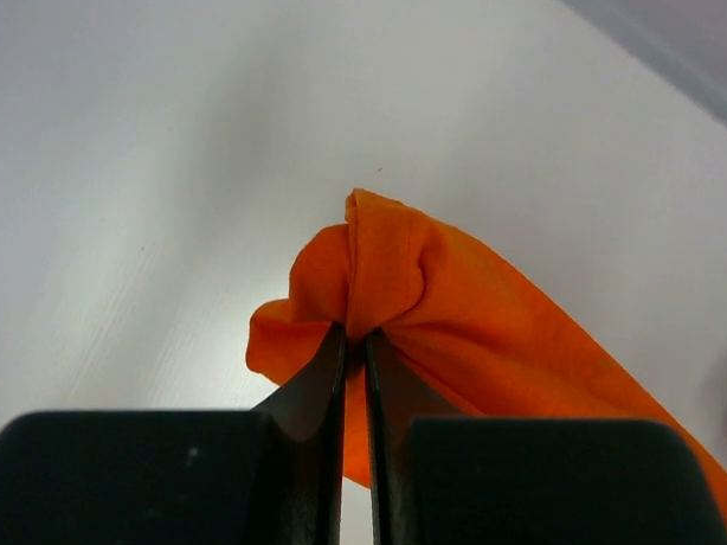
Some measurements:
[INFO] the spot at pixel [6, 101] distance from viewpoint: 39 centimeters.
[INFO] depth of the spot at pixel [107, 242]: 42 centimeters.
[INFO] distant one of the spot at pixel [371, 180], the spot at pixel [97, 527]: The spot at pixel [371, 180].
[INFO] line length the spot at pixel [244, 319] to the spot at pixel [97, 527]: 43 centimeters.
